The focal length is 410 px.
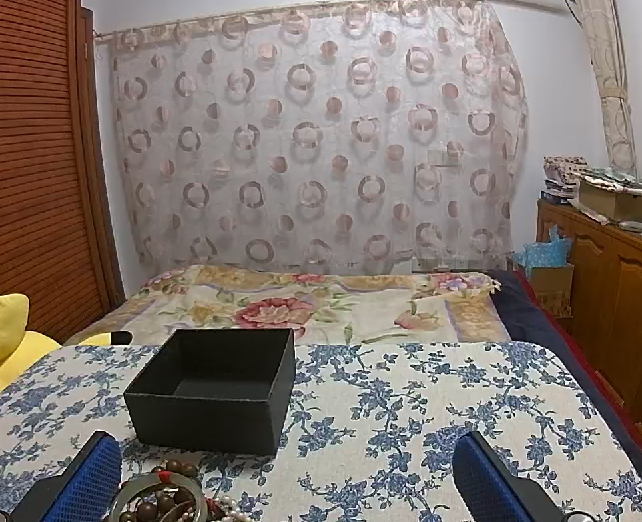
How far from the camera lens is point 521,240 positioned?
217.3cm

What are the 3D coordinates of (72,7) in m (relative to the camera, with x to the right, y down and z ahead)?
(-0.858, -0.980, 1.087)

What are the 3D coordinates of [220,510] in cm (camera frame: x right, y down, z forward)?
(-6.6, 16.5, 23.2)

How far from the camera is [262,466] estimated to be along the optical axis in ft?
0.961

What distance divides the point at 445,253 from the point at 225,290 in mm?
1297

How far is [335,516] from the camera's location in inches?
9.51

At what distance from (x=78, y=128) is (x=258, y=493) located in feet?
4.620

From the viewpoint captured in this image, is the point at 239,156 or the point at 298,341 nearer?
the point at 298,341

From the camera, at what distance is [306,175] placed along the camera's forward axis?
2.186 m

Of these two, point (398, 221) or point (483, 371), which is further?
point (398, 221)

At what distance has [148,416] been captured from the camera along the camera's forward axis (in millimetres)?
298

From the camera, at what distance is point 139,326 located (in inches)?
44.61

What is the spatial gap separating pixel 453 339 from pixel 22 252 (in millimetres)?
1253

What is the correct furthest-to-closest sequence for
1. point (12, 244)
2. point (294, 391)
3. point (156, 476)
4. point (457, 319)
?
point (457, 319)
point (12, 244)
point (294, 391)
point (156, 476)

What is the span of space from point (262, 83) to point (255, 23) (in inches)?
14.28

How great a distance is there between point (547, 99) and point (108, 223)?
8.481ft

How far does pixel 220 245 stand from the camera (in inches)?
91.14

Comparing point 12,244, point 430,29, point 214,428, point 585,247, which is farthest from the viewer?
point 430,29

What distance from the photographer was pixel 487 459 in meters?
0.086

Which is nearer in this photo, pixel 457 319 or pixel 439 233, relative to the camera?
pixel 457 319

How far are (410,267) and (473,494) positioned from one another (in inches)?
88.29

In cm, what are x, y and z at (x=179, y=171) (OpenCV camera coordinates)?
(-79.1, -53.1, 221.1)

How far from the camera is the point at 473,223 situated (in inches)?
84.84
